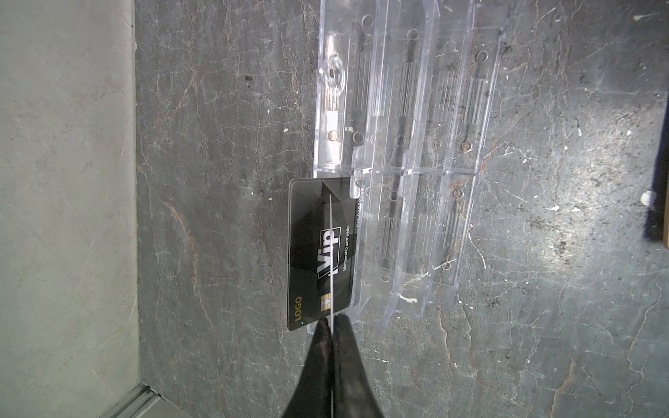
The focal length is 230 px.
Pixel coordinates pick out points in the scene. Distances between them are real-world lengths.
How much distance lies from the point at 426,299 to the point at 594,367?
0.430 feet

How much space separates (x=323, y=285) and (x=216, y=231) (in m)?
0.21

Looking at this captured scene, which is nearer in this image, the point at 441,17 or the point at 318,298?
the point at 318,298

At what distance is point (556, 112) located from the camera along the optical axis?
168 millimetres

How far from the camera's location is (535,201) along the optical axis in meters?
0.18

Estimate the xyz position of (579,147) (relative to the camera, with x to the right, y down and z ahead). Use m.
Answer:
(0.176, -0.034, 0.167)

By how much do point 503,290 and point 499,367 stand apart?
7.1cm

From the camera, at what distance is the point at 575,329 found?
0.615 feet

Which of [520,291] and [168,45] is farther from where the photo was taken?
[168,45]

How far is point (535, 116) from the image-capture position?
0.17 metres

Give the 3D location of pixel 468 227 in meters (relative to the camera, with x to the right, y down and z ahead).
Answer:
(0.115, 0.023, 0.200)

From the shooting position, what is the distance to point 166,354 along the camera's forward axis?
38.1cm

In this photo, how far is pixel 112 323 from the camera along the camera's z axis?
0.38m

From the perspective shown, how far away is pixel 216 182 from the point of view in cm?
28.2

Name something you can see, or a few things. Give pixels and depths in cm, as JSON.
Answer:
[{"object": "black card", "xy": [311, 249], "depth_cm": 13.4}, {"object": "thin pale strip", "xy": [330, 218], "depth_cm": 13.8}]

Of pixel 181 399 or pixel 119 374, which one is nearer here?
pixel 181 399

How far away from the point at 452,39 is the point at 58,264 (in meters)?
0.50

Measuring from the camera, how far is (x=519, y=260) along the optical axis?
7.55 inches
